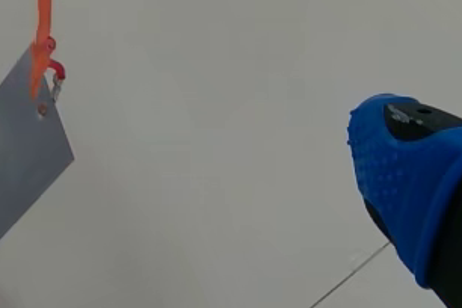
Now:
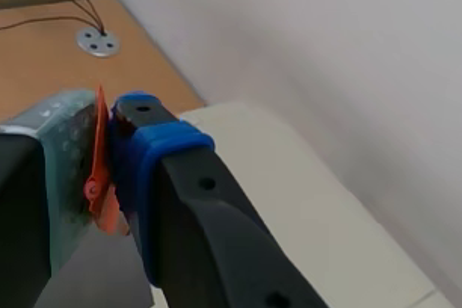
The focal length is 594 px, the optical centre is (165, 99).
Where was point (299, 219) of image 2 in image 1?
out of view
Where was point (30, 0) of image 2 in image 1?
out of view
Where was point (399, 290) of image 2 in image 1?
out of view
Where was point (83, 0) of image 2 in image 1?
out of view
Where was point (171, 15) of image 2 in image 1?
out of view
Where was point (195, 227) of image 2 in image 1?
on the gripper
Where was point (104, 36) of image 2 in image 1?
out of view
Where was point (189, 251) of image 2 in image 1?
on the gripper
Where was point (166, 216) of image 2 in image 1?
on the gripper
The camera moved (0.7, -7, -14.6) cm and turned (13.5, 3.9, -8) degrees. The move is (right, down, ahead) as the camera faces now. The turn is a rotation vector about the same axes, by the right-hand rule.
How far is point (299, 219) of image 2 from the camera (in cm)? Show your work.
Same point in image 1: out of view, so can't triangulate
Depth by eye ≈ 55.6 cm
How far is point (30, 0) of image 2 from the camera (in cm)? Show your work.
Same point in image 1: out of view, so can't triangulate
Depth by eye ≈ 104.9 cm
